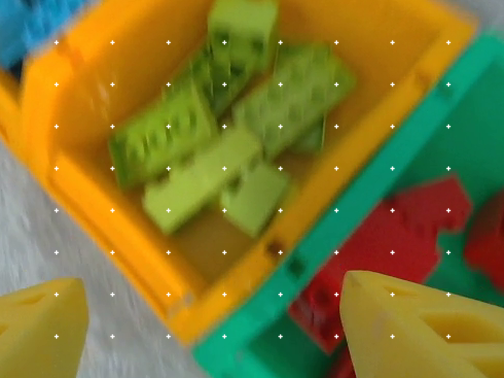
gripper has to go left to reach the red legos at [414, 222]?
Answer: No.
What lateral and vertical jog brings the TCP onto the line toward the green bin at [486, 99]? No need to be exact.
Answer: 12 cm right, then 1 cm up.
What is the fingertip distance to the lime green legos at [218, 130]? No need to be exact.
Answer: ~12 cm.
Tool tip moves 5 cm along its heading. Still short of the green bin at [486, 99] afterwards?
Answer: Yes.
